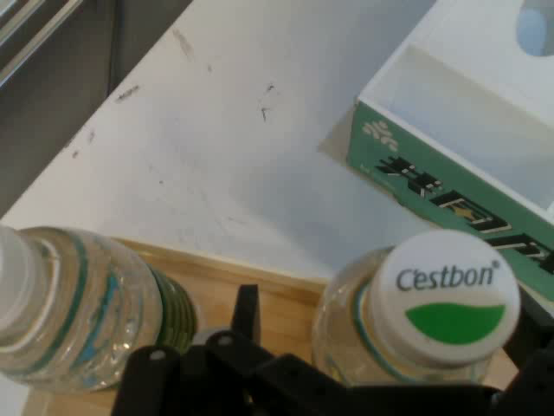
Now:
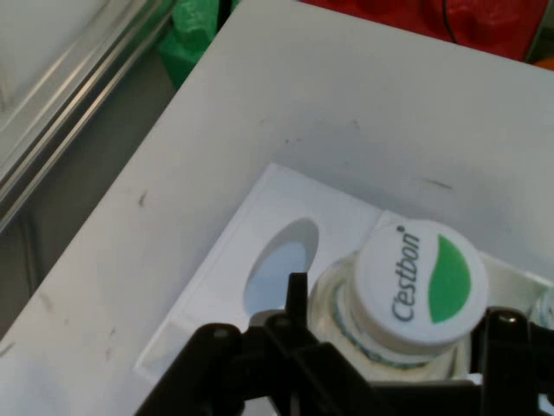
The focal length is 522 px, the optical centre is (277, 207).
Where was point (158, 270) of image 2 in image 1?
[332, 23]
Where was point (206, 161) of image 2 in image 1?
out of view
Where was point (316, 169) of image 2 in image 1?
out of view
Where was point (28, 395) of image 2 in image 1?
[161, 145]
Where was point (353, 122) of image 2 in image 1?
out of view
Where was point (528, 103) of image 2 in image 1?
out of view
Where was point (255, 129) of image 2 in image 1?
out of view
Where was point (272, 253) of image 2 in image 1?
out of view
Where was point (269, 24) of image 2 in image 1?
out of view
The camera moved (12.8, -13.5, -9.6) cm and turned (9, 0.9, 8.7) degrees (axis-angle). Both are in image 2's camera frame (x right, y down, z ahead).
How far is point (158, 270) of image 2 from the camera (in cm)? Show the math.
Match in image 1: (332, 23)
Lens distortion: small
With the camera's turn undone = (332, 23) rotated by (-9, -0.9, -8.7) degrees = (300, 106)
Shift in y = 106 - 270 = -164 px
Pixels from centre = 106 - 207 = -101 px
Depth = (focal length * move down - pixels from centre * move ahead) / shift = (522 * (-13.5) - (-101) * (-9.6)) / (-164) = (-7047 - 969.6) / (-164) = -8016.6 / (-164) = 48.9 cm
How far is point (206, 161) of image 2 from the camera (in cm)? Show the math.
Match in image 1: out of view, so can't triangulate
Depth by eye ≈ 53.8 cm
